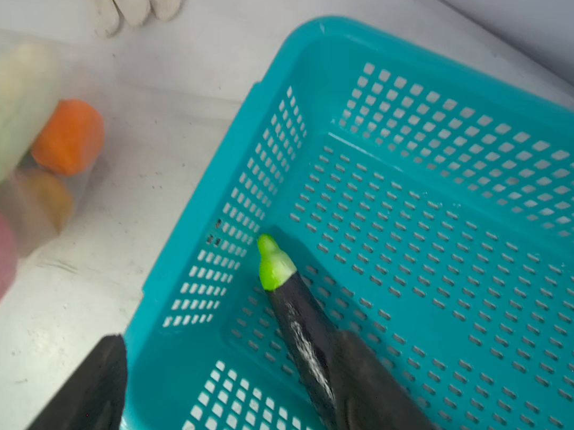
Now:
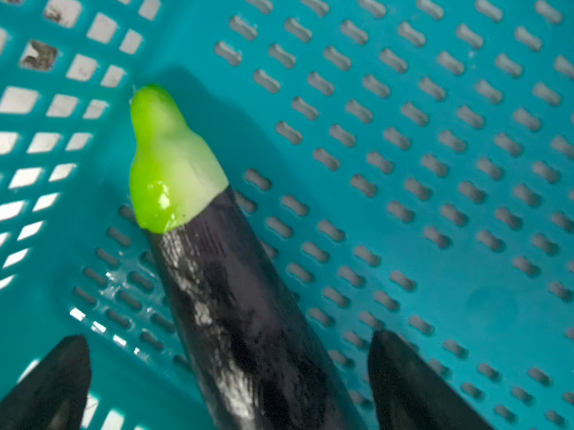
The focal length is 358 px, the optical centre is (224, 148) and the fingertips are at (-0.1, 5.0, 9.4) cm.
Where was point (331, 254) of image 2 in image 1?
[349, 303]
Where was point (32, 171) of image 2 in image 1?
[217, 273]
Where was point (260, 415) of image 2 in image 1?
[315, 359]
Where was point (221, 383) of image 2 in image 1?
[299, 347]
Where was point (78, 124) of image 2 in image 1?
[233, 256]
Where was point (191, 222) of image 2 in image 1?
[283, 285]
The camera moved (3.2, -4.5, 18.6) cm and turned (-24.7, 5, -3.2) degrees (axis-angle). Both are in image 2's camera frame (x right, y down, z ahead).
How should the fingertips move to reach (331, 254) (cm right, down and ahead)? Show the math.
Match in image 1: (349, 303)
Lens distortion: small, but non-square pixels can throw off triangulation
Depth by eye ~ 12.7 cm
Right of the camera ~ 3.8 cm
Down from the camera ~ 3.5 cm
From the fingertips = (right, down, depth) - fingertips = (3.8, 3.5, 12.7) - (-0.1, 5.0, 9.4) = (3.9, -1.5, 3.3) cm
Between the fingers? no
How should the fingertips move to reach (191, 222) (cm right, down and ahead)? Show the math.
Match in image 1: (283, 285)
Lens distortion: small, but non-square pixels can throw off triangulation
Depth by eye ~ 9.7 cm
Right of the camera = (x - centre x) * depth / focal length = (191 - 224) * 9.7 / 358 = -0.9 cm
Down from the camera = (y - centre y) * depth / focal length = (222 - 148) * 9.7 / 358 = 2.0 cm
From the fingertips = (right, down, depth) - fingertips = (-0.9, 2.0, 9.7) - (-0.1, 5.0, 9.4) = (-0.8, -3.0, 0.3) cm
Between the fingers? no
